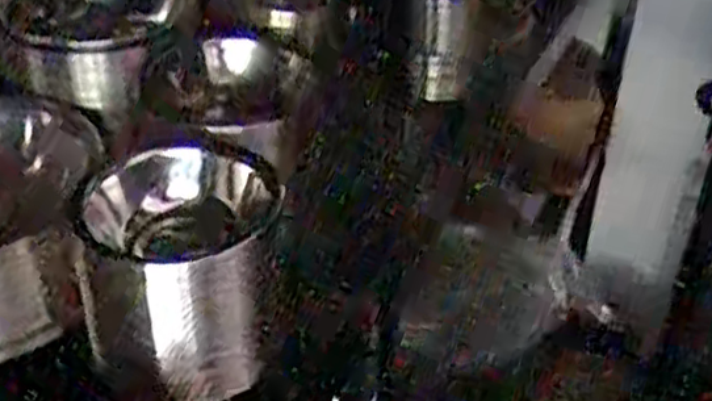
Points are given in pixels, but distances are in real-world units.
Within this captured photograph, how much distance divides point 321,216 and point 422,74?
158 mm

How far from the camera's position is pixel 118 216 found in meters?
0.523

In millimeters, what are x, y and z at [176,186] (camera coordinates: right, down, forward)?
(-106, -9, 546)

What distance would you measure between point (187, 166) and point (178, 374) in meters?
0.122

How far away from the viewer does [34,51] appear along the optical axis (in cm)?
65.0

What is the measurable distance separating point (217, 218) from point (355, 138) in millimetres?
97

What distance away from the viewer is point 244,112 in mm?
642

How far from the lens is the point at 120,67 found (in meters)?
0.659

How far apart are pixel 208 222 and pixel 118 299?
0.070m

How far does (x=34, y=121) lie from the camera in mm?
632

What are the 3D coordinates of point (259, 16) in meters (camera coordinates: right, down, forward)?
(-0.076, -0.145, 0.725)

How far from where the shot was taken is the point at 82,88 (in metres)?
0.667

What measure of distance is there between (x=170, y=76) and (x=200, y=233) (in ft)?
0.543

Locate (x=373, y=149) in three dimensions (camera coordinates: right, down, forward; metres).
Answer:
(0.011, -0.031, 0.557)

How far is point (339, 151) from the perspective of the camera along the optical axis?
1.932 ft

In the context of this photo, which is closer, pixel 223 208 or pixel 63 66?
pixel 223 208

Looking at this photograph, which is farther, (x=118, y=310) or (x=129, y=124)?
(x=129, y=124)

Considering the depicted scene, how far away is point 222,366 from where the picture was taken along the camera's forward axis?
0.548 meters

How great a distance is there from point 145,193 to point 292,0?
10.05 inches

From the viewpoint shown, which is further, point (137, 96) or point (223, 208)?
point (137, 96)

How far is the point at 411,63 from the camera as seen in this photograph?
0.469 meters
